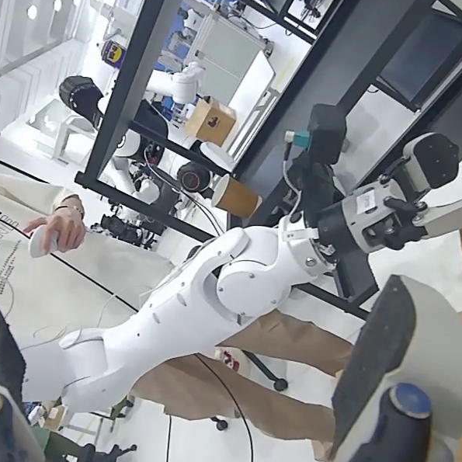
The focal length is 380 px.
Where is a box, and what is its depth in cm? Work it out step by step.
Position in the image: (212, 122)
Edge pixels: (193, 112), (230, 132)
Size in pixels = √((230 − 193)² + (132 − 112)²) = 42 px
Physical size ≈ 18.2 cm
Depth = focal length × physical size / size in pixels = 380 × 18.2 / 42 = 164.7 cm
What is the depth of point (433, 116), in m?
0.894
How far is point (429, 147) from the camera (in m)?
0.376
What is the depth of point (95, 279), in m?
0.815
